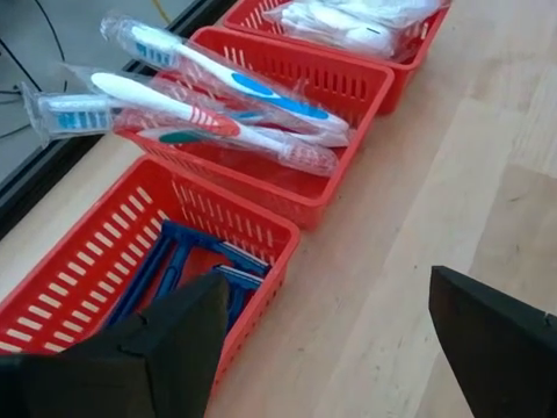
Seen from the camera, the point at (23, 123) lies at a depth of 1.661 meters.
Between the point at (152, 52) and the point at (234, 391), the one that comes first in depth is the point at (234, 391).
distance from the point at (152, 52) to the point at (234, 391) is roughly 0.219 meters
As the crow flies, the point at (23, 123) to the point at (298, 150) is 1.831 meters.
The real-world distance between the point at (295, 62) and the point at (209, 123) is approximately 0.077 meters.
By my estimate, the point at (295, 62) is 0.263 meters from the camera.
In camera coordinates, the point at (48, 113) has a depth of 0.222 meters.
Relative to the camera, the point at (209, 123) sits at a depth of 0.240 meters.
